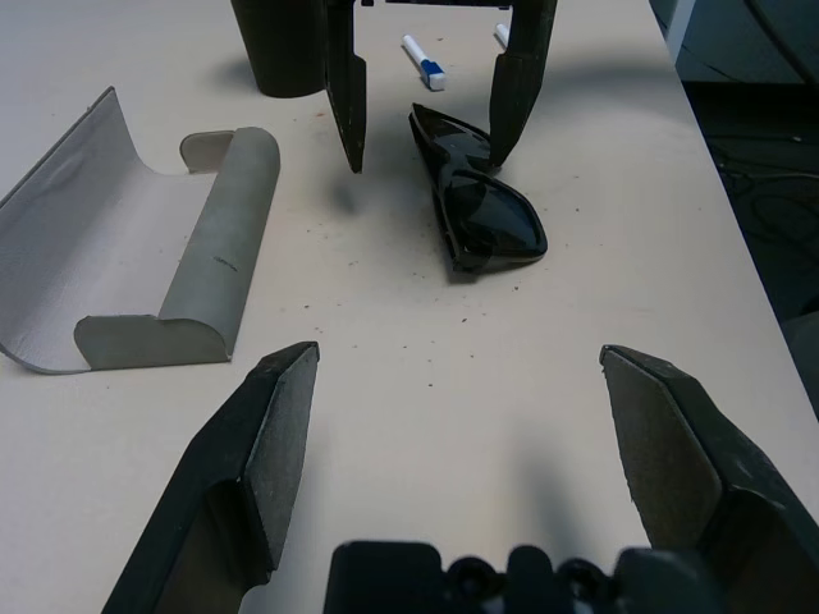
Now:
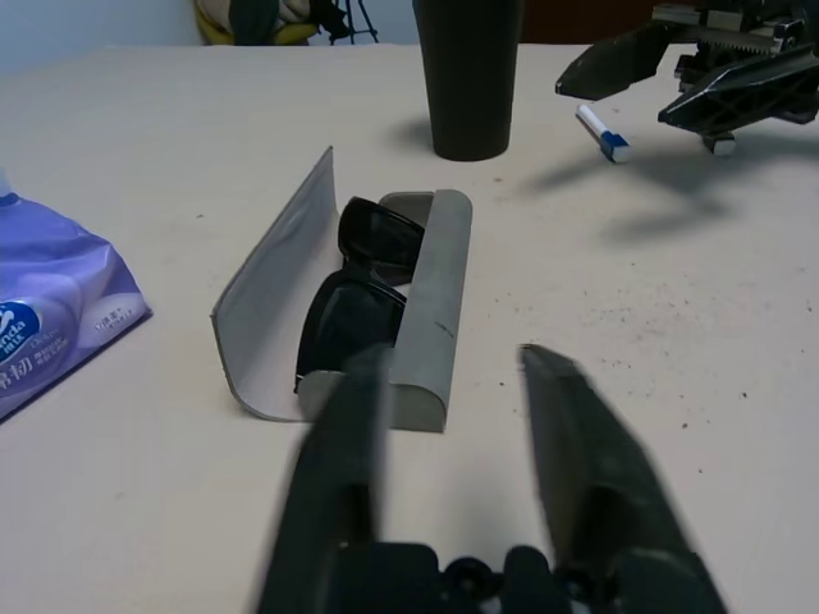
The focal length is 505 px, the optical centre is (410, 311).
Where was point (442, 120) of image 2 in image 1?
[255, 54]
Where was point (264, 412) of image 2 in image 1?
[48, 367]
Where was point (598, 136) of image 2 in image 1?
[418, 64]
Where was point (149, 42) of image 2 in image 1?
out of view
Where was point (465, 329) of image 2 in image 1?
[270, 260]
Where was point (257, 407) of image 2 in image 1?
[40, 363]
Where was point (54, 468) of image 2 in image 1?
out of view
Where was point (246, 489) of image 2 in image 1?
[27, 445]
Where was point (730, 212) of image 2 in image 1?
[528, 132]
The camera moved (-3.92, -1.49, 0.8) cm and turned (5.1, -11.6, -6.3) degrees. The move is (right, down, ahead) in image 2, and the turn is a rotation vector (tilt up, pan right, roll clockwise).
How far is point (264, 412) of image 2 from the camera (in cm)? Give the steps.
Same point in image 1: (48, 367)
Lens distortion: small
Corrected for the turn = (48, 367) rotated by (-5.1, 11.6, 6.3) degrees = (176, 373)
Shift in x = 176 - 264 = -88 px
Pixels from centre = 176 - 410 = -234 px
Depth = (focal length * move right - pixels from centre * move ahead) / shift = (505 * (-3.92) - (-234) * 0.8) / (-88) = (-1979.6 - (-187.2)) / (-88) = -1792.4 / (-88) = 20.4 cm
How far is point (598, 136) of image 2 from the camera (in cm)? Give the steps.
Same point in image 1: (418, 64)
Lens distortion: small
Corrected for the turn = (418, 64) rotated by (-5.1, 11.6, 6.3) degrees = (544, 119)
Shift in x = 544 - 598 = -54 px
Pixels from centre = 544 - 410 = 134 px
Depth = (focal length * move right - pixels from centre * move ahead) / shift = (505 * (-3.92) - 134 * 0.8) / (-54) = (-1979.6 - 107.2) / (-54) = -2086.8 / (-54) = 38.6 cm
